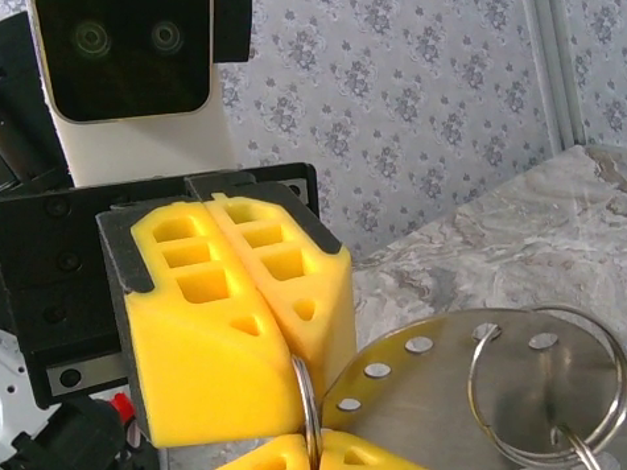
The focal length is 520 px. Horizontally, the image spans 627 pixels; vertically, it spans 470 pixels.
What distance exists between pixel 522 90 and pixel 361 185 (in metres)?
0.297

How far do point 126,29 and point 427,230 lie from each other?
662 mm

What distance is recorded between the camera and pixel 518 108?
2.711 feet

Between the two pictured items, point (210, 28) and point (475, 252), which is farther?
point (475, 252)

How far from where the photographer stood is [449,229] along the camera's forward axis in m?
0.735

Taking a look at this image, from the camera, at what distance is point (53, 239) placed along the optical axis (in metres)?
0.137

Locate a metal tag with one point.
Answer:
[437,405]

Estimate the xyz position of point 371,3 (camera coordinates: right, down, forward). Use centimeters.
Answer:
(7.8, -31.2, 71.4)

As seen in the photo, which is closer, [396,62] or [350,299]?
[350,299]

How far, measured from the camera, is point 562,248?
0.592 meters

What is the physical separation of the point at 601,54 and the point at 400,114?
287mm

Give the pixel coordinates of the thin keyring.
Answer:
(309, 405)

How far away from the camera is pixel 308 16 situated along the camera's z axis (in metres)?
0.695

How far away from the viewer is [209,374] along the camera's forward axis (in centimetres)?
9.2

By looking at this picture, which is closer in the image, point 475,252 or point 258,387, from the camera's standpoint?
point 258,387

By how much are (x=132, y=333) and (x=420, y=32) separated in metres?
0.740

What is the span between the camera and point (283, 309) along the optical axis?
0.098m

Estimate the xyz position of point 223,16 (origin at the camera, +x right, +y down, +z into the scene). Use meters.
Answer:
(-0.025, -0.060, 0.144)

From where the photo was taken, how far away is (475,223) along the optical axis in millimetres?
718
